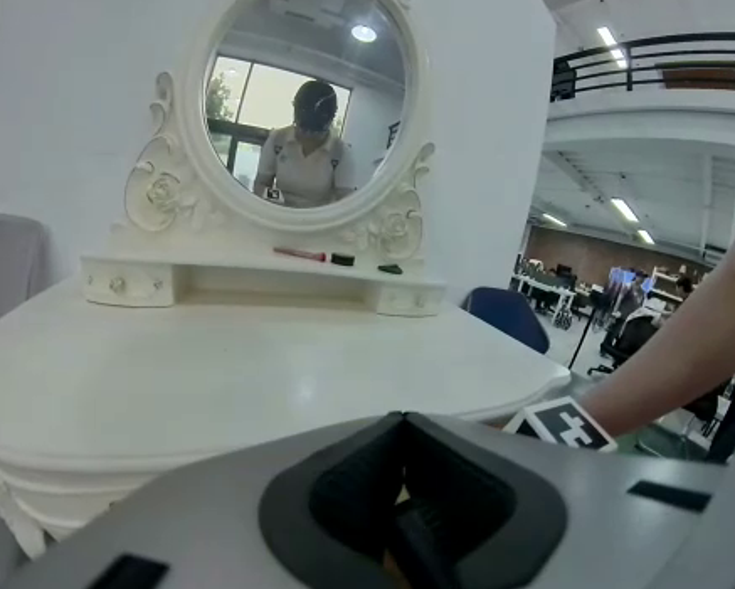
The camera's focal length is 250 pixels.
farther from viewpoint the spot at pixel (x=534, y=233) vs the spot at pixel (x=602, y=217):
the spot at pixel (x=534, y=233)
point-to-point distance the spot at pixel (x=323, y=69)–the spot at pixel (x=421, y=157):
0.304m
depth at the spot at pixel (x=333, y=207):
0.540m
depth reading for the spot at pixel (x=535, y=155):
0.738m
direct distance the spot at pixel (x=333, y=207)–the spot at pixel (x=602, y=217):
5.793m
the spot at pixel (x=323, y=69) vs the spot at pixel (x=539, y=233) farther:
the spot at pixel (x=539, y=233)
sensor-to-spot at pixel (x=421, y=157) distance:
0.560m
